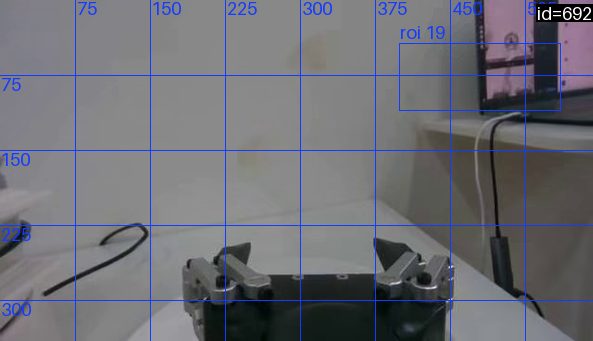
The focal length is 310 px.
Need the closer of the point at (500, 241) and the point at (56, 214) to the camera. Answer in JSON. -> {"value": "point at (500, 241)"}
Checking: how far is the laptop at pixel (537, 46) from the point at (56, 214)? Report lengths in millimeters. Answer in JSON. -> {"value_mm": 1023}
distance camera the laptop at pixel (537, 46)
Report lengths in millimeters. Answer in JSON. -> {"value_mm": 620}
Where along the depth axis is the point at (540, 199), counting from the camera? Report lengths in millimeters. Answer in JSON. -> {"value_mm": 740}
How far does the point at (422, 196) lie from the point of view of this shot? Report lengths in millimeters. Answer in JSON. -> {"value_mm": 722}
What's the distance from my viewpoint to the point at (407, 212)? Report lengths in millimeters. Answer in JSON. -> {"value_mm": 723}
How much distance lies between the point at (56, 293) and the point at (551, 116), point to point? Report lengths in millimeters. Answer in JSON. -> {"value_mm": 829}
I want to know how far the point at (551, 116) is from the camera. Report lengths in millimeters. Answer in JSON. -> {"value_mm": 487}
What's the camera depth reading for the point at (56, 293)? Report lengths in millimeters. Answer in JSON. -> {"value_mm": 464}
